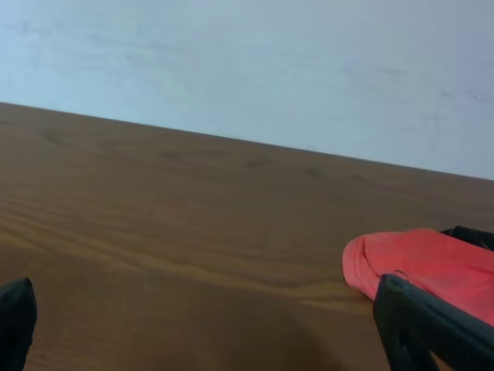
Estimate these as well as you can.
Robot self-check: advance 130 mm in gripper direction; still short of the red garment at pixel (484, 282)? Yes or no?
yes
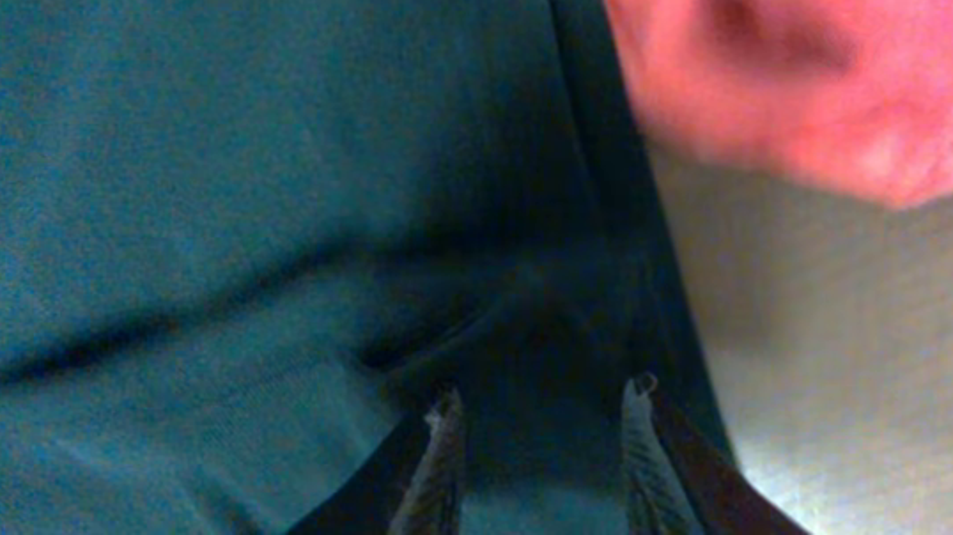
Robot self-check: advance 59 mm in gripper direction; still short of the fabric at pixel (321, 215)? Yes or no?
no
